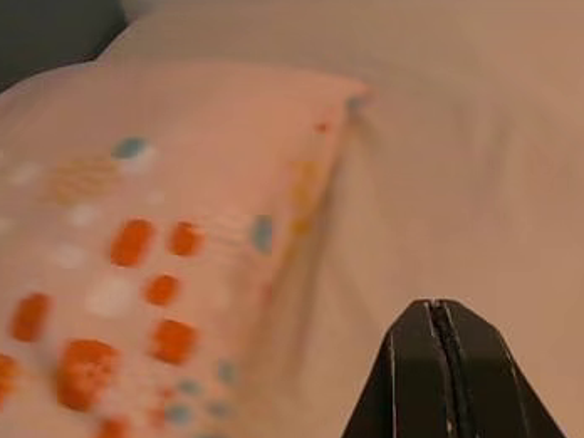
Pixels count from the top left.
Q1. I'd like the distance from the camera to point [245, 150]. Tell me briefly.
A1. Looks like 524mm.

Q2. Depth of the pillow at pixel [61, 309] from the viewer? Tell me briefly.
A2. 411mm from the camera.

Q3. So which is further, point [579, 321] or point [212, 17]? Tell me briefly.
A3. Point [212, 17] is deeper.

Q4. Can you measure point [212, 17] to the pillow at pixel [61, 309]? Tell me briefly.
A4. Estimated: 589mm.

